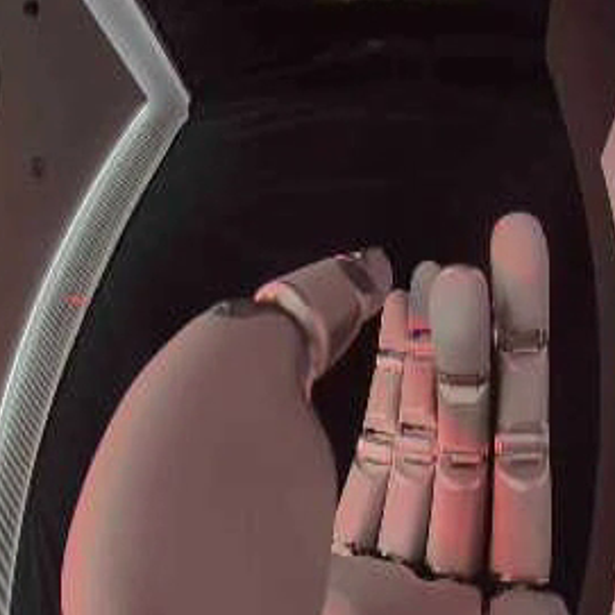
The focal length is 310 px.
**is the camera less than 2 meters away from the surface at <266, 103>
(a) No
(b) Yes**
(b) Yes

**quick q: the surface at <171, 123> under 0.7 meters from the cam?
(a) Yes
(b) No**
(b) No

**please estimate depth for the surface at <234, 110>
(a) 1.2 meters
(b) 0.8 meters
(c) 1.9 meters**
(a) 1.2 meters

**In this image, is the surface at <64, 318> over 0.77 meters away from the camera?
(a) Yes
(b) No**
(a) Yes

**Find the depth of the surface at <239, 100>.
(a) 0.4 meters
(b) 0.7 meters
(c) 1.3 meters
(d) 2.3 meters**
(c) 1.3 meters

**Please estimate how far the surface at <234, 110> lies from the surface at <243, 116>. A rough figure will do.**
0.1 meters

